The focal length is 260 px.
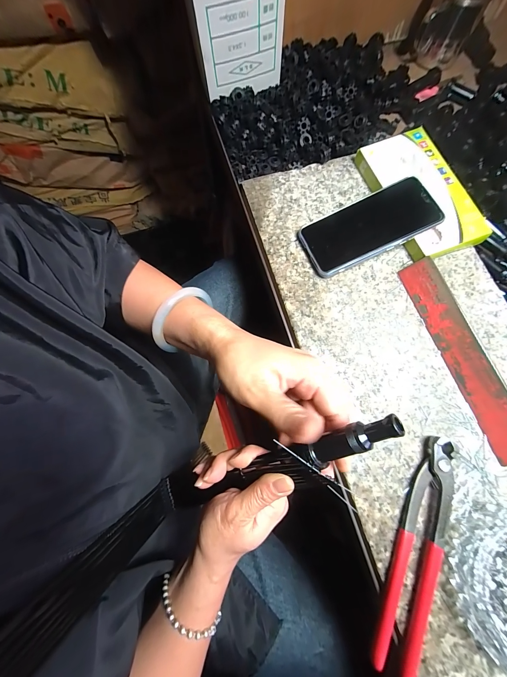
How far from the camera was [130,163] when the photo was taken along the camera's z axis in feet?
3.111

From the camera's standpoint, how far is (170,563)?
25.2 cm

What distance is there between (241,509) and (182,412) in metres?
0.167

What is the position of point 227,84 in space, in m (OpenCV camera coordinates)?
(-0.039, -0.376, 0.379)

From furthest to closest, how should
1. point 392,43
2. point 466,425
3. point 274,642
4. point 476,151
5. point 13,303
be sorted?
point 392,43 → point 476,151 → point 274,642 → point 466,425 → point 13,303

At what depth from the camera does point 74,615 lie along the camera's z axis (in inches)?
6.43

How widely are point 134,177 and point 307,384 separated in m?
1.170

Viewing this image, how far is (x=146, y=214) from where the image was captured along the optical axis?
3.725 feet

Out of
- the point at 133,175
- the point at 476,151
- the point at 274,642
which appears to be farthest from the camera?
the point at 133,175

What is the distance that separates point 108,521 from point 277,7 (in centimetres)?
59.4

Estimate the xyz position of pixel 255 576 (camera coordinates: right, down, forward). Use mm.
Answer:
(2, 332, 356)

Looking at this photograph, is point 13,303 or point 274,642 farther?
point 274,642

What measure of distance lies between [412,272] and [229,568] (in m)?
0.358

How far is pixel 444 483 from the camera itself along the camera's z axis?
0.802 ft

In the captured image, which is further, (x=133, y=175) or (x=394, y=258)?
(x=133, y=175)

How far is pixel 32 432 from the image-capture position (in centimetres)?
16.0

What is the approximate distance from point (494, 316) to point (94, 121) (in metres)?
1.109

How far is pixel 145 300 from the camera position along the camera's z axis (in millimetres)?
252

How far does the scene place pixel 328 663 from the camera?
319mm

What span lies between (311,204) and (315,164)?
0.223ft

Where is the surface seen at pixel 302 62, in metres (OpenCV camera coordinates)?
(0.079, -0.444, 0.411)

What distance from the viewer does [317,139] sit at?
0.377 m

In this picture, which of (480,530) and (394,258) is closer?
(480,530)
